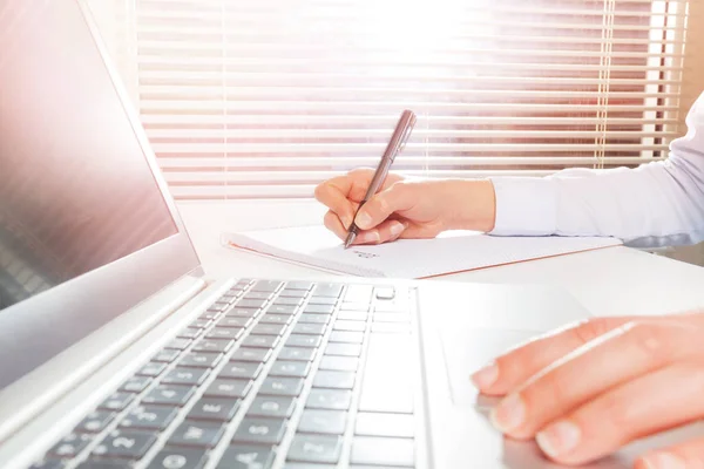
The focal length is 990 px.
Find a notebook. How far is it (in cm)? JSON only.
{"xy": [406, 250], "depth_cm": 77.8}
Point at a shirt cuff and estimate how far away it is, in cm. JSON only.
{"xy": [525, 206], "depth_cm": 85.6}
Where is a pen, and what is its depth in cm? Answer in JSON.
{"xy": [385, 164], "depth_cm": 84.3}
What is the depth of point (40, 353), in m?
0.503
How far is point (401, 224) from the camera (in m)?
0.839
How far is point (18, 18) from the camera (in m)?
0.558
